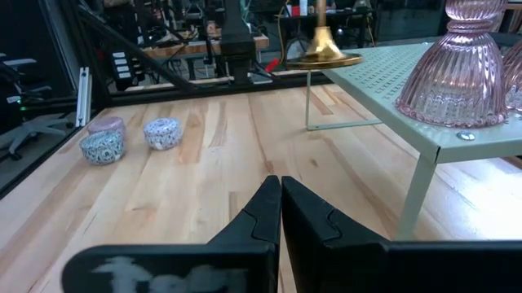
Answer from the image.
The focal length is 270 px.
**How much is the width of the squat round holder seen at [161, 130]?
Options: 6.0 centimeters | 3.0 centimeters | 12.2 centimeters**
6.0 centimeters

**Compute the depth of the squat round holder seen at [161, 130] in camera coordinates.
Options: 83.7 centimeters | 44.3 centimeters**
44.3 centimeters

